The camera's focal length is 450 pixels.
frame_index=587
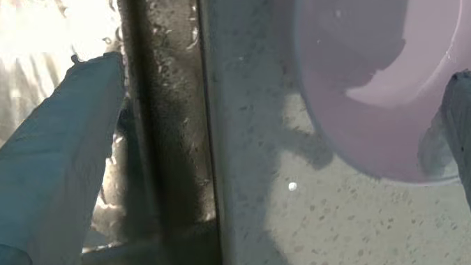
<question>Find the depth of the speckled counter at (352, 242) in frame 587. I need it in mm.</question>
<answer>225</answer>
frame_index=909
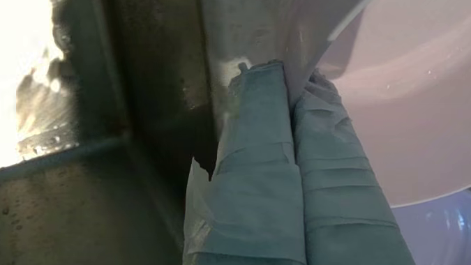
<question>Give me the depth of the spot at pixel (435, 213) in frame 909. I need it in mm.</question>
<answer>292</answer>
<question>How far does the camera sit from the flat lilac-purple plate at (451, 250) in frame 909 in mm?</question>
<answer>300</answer>
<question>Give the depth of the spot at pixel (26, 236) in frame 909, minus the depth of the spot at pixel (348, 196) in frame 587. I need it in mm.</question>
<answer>133</answer>
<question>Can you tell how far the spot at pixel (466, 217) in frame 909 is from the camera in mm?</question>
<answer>285</answer>
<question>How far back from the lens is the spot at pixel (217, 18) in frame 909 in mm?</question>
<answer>177</answer>
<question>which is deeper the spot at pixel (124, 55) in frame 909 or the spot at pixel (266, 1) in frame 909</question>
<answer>spot at pixel (124, 55) in frame 909</answer>
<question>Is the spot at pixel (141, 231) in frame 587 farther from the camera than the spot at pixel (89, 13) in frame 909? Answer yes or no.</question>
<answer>yes</answer>
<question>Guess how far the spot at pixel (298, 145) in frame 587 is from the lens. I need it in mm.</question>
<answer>193</answer>
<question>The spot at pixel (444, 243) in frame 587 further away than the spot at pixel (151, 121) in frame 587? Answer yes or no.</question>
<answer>no</answer>
